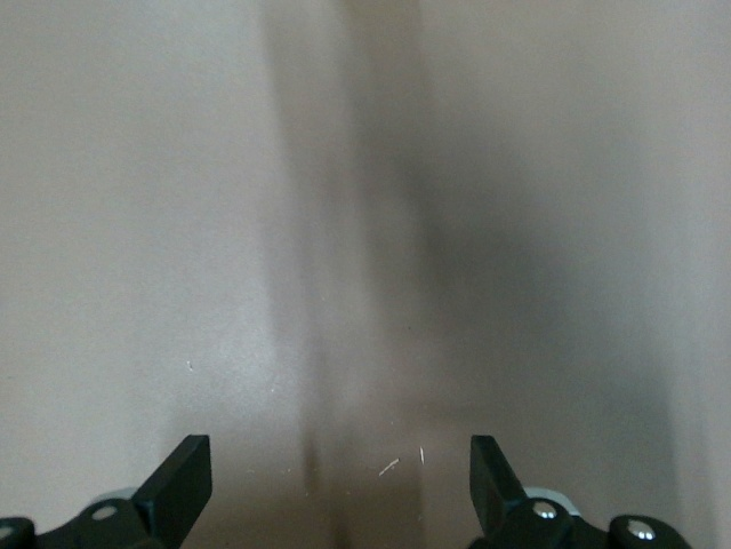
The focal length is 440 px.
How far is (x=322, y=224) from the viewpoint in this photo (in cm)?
29.9

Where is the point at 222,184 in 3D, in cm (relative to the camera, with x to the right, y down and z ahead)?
(-9.7, -6.3, 29.2)

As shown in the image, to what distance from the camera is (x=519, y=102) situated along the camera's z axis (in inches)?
12.38

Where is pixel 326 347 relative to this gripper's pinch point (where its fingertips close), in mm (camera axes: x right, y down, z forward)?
(-19, -17, 135)

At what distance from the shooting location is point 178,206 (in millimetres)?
289

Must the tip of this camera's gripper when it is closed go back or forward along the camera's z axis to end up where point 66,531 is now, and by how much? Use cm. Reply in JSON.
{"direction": "back", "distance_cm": 6.2}

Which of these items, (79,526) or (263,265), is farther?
(263,265)

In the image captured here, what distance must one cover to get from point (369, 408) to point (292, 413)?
0.052 meters

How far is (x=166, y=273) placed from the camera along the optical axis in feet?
0.946

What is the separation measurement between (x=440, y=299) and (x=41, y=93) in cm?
29.2

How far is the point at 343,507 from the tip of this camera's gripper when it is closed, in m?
0.164

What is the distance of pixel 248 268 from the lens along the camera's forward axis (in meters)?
0.294

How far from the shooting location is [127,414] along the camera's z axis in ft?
0.936

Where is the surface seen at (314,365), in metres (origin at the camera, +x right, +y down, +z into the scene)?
(-0.037, 0.058, 0.299)

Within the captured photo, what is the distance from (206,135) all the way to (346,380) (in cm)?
18.8

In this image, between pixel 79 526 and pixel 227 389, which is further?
pixel 227 389

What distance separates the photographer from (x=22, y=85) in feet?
0.919

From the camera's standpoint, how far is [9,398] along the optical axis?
27.8 cm

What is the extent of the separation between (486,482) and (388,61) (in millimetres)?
275

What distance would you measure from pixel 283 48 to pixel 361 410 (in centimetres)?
25.0

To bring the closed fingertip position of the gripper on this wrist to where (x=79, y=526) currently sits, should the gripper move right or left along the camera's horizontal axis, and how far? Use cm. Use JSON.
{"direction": "left", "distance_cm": 5.7}

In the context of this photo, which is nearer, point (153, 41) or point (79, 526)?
point (79, 526)

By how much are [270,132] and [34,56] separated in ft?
0.506

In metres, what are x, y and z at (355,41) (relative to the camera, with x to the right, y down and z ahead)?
(-0.009, -0.163, 0.302)

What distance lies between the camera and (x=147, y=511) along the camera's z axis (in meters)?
0.114
